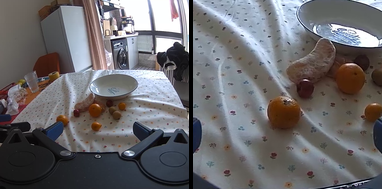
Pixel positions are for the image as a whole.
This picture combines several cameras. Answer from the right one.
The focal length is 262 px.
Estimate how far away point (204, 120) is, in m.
0.309
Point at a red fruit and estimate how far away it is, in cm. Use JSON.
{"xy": [305, 88], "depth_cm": 35.5}
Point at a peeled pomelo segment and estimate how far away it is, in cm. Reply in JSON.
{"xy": [312, 64], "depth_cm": 38.8}
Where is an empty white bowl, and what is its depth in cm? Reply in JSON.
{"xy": [350, 27], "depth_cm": 54.2}
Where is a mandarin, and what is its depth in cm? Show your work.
Position in the image: (284, 111)
Edge pixels: (267, 112), (301, 112)
Span in the image = 301 - 267 = 34 px
Actual span ≈ 4.1 cm
Depth = focal length · actual span / span in the image = 262 · 4.1 / 34 = 31.6 cm
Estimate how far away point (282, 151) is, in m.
0.283
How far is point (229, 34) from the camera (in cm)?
46.8
